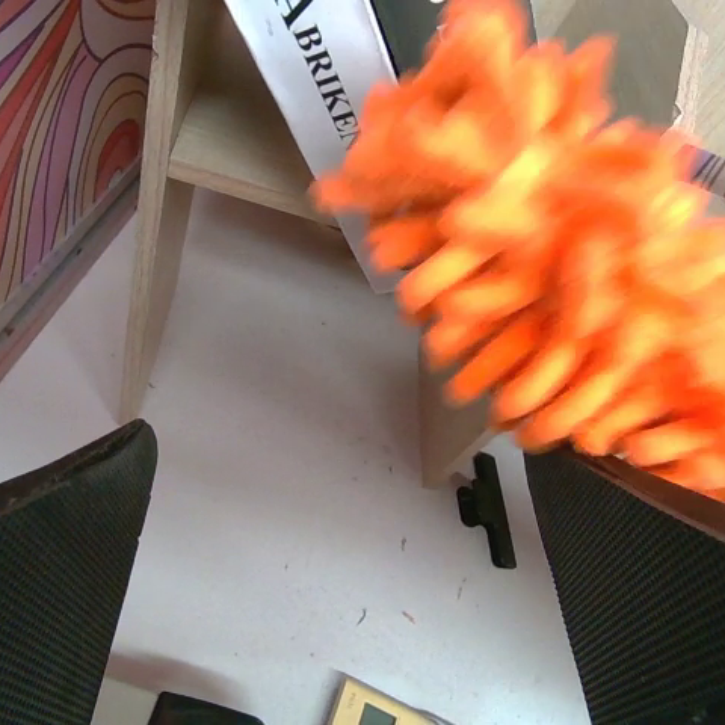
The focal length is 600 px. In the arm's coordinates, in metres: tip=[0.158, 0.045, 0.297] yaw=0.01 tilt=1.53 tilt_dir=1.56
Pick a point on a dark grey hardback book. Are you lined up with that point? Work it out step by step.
Dark grey hardback book: at (408, 21)
Spot straight below the gripper: (187, 658)
Gap right in the picture: about -0.001 m
Gap up in the picture: about 0.097 m
Picture right, in the arm's axes = (cos(yaw), sin(yaw)) = (cos(0.01), sin(0.01)) = (1.000, 0.010)
Picture up, in the arm's axes = (-sin(yaw), cos(yaw)) = (-0.010, 1.000)
Move = gap right * picture right + gap up * picture up = -0.001 * (1.000, 0.010) + 0.097 * (-0.010, 1.000) = (-0.002, 0.097) m
New position = tip + move = (0.158, 0.045) + (-0.002, 0.097) = (0.156, 0.142) m
Length of the move = sqrt((-0.002)^2 + 0.097^2) = 0.097 m
Lined up (within 0.02 m)? 0.097 >= 0.02, so no
